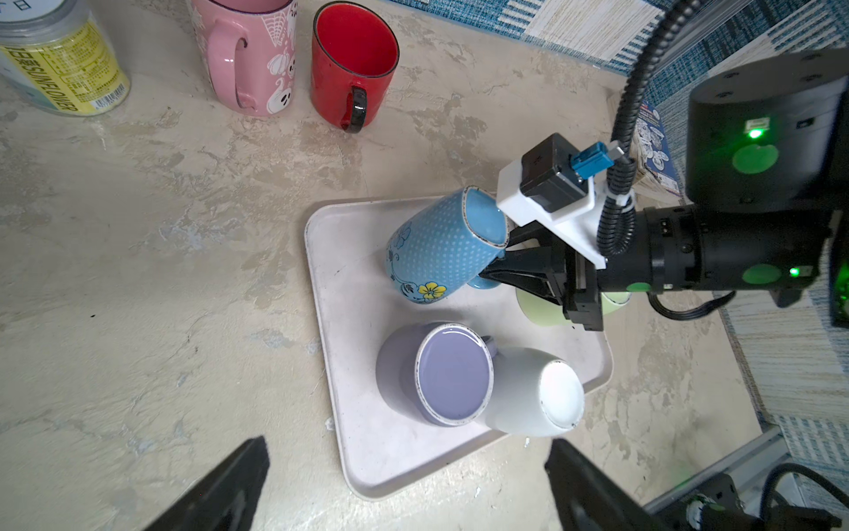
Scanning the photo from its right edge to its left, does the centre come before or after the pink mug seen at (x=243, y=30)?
before
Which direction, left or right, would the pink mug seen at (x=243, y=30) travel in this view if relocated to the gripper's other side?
right
